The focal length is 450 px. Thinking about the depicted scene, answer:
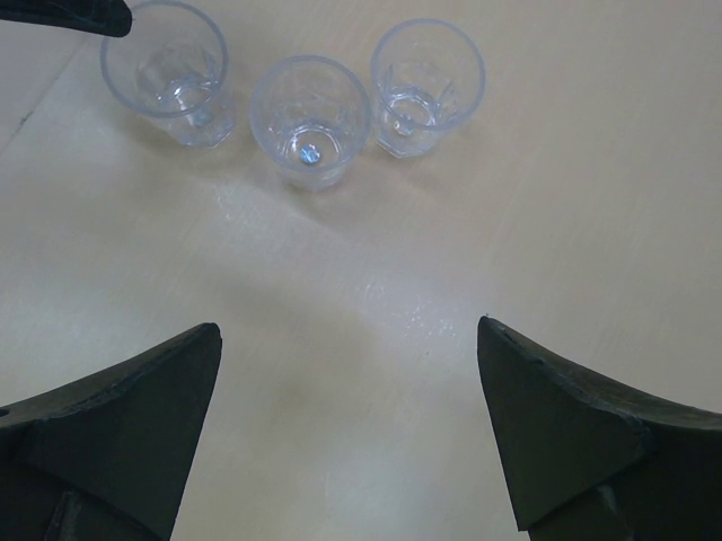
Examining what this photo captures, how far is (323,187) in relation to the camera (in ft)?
0.986

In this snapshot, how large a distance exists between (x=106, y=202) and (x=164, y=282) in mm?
64

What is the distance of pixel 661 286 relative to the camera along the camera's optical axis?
32.0cm

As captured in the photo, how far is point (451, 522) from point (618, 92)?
0.330m

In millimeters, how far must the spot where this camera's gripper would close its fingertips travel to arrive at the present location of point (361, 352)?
150

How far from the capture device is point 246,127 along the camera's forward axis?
0.985 feet

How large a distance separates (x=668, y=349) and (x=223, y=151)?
34.1 centimetres

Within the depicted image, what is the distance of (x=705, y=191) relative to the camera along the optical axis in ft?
1.082

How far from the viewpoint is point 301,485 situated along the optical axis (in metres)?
0.285

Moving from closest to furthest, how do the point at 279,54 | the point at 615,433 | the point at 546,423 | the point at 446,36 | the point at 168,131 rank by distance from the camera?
1. the point at 615,433
2. the point at 546,423
3. the point at 446,36
4. the point at 168,131
5. the point at 279,54

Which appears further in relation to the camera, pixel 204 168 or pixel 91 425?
pixel 204 168

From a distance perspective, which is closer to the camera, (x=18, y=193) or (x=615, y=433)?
(x=615, y=433)

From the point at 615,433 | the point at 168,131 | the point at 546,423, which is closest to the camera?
the point at 615,433

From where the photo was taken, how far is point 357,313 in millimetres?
297

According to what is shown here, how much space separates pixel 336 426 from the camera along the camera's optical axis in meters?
0.290

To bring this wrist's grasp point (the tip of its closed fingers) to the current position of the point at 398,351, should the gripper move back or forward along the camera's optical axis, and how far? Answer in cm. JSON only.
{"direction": "forward", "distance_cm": 14.8}

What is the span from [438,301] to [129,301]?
20.1cm

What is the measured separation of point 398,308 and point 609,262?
0.515 feet

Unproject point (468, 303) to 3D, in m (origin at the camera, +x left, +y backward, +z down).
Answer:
(-0.072, -0.305, 0.021)

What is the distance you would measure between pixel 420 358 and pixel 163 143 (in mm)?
223

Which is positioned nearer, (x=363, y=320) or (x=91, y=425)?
(x=91, y=425)

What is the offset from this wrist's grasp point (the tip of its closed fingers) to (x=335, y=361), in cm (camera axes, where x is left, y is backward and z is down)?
(1.3, -14.4, 3.8)

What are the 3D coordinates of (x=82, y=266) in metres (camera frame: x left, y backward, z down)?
(0.179, -0.282, -0.005)

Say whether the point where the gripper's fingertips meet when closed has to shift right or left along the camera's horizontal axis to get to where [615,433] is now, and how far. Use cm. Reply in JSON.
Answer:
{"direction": "right", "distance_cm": 4.4}

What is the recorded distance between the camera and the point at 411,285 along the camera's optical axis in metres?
0.302

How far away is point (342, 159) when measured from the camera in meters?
0.297

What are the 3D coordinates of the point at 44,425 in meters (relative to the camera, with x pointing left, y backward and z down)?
(0.049, -0.068, 0.023)
